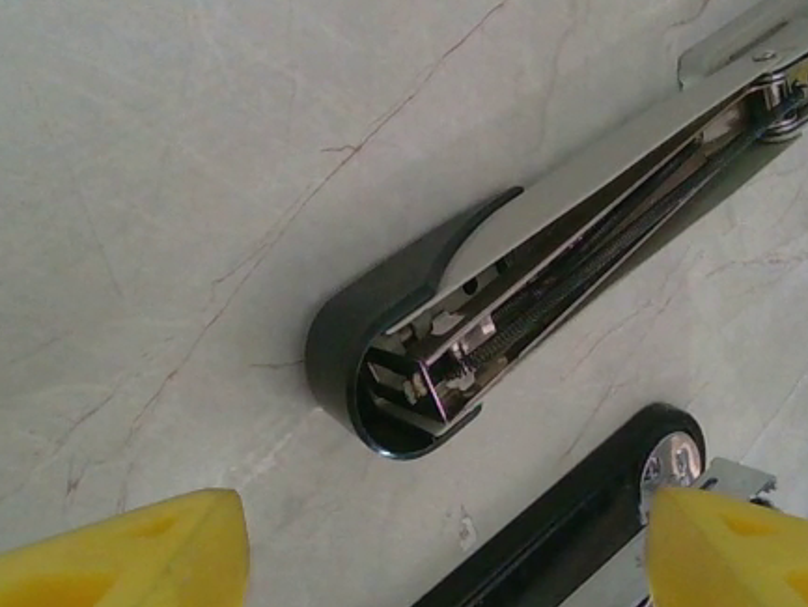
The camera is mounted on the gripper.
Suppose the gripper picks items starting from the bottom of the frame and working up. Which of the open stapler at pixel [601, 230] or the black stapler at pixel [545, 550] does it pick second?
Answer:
The open stapler.
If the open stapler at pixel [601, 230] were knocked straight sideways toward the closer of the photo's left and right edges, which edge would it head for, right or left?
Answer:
Right.
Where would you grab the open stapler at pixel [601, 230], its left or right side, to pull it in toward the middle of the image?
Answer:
Left.
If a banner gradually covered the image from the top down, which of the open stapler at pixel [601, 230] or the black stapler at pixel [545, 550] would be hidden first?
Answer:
The open stapler.
